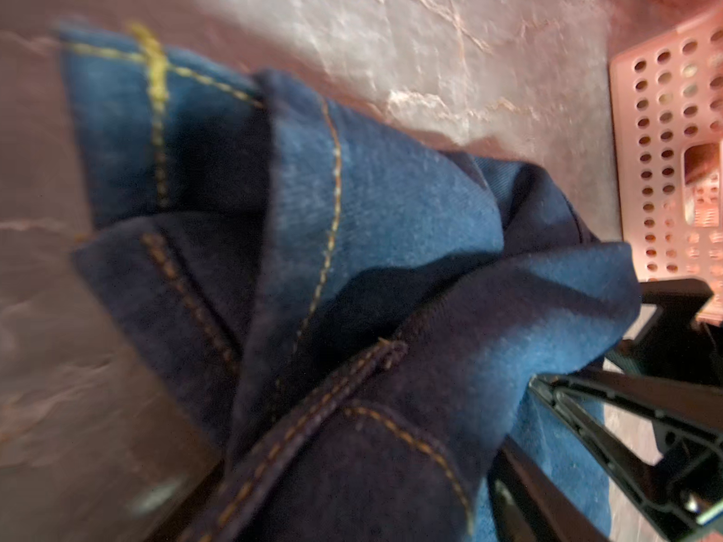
Guess how far the spot at (612, 320) is from the lens. (Unit: centimetres) Digits only. -> 12.0
Guess how far the spot at (529, 252) is from the lens. (Unit: centimetres) Digits only. -> 12.4
Guess how far the spot at (129, 310) is from the lens. (Unit: centimetres) Digits only. -> 7.6
Guess how far the spot at (106, 345) is from the lens. (Unit: centimetres) Digits only. -> 7.8
Guess how far the spot at (410, 113) is from the lens. (Unit: centimetres) Digits only. -> 13.3
Guess how far the spot at (613, 85) is from the lens. (Unit: centimetres) Digits only. -> 27.2
how far away is the spot at (553, 130) from the camera in this shot
(Unit: centimetres) Digits only. -> 21.4
